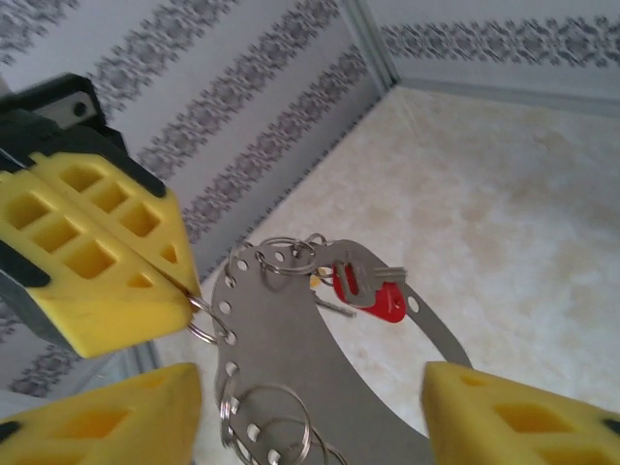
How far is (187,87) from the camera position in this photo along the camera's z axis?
2.154 ft

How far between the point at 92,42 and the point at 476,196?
60.4cm

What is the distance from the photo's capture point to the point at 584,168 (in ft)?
1.52

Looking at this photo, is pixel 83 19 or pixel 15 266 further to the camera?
pixel 83 19

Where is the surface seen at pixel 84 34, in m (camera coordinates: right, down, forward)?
(-0.332, -0.298, 0.554)

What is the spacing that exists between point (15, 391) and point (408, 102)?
36.55 inches

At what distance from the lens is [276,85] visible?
0.74m

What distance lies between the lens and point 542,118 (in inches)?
21.36

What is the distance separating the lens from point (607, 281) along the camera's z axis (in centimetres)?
38.0

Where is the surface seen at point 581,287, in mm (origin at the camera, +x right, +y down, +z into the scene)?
(280, 52, 389)

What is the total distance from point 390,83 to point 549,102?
0.37 m

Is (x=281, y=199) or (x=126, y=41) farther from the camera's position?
(x=281, y=199)

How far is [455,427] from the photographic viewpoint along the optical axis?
0.243 ft

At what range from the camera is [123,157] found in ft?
0.42

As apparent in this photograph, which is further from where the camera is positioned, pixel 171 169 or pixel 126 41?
pixel 171 169

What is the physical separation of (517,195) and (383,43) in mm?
470

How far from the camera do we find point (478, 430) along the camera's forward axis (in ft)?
0.21
